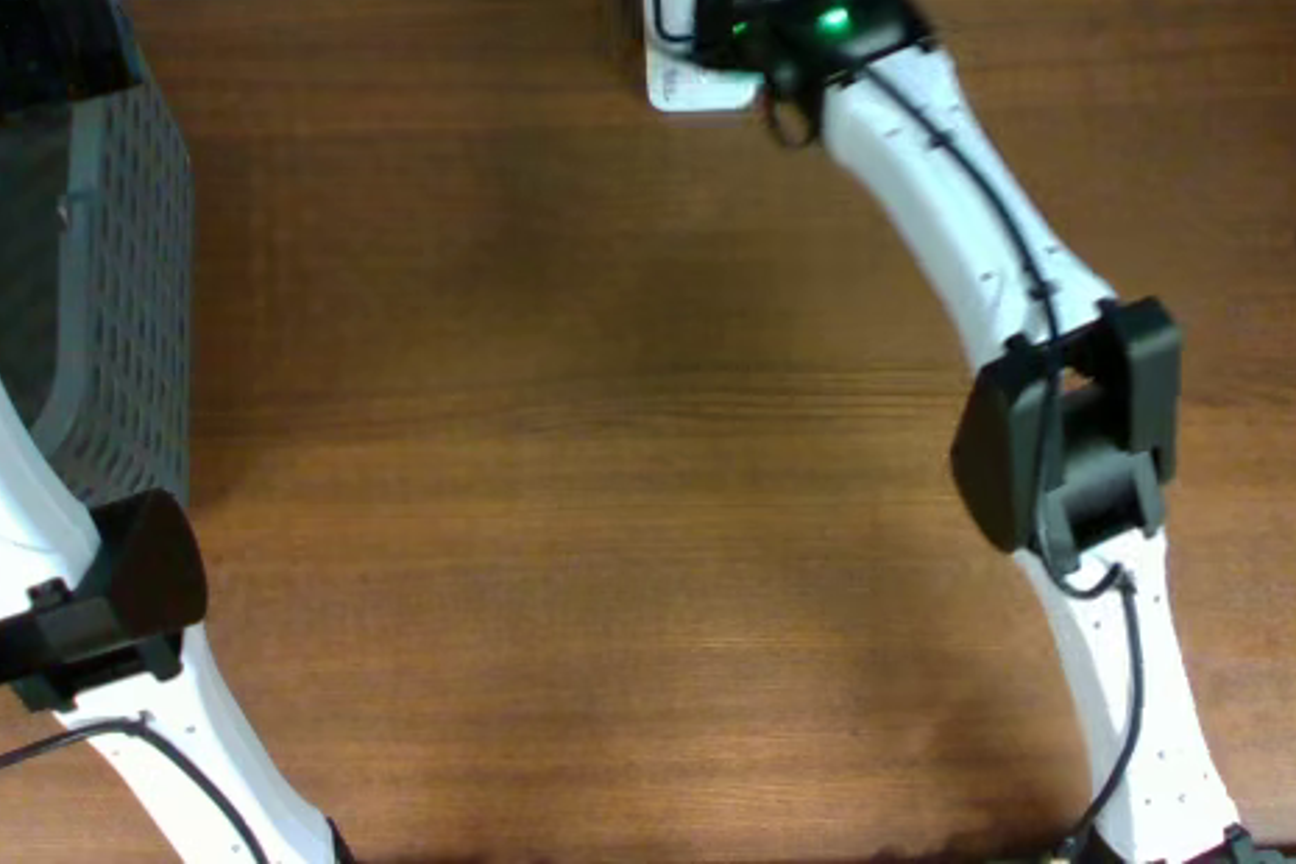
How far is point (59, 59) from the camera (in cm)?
56.5
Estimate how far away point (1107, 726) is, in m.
0.652
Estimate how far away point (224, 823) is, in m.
0.615
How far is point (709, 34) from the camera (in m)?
0.831
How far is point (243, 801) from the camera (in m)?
0.615
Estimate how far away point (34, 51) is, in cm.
56.4
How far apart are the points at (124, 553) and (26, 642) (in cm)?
7.6
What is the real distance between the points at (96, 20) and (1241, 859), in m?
0.710
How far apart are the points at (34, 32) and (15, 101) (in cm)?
3.2
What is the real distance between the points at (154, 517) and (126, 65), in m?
0.211
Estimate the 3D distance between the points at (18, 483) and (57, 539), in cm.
2.5
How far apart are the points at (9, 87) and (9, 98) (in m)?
0.005
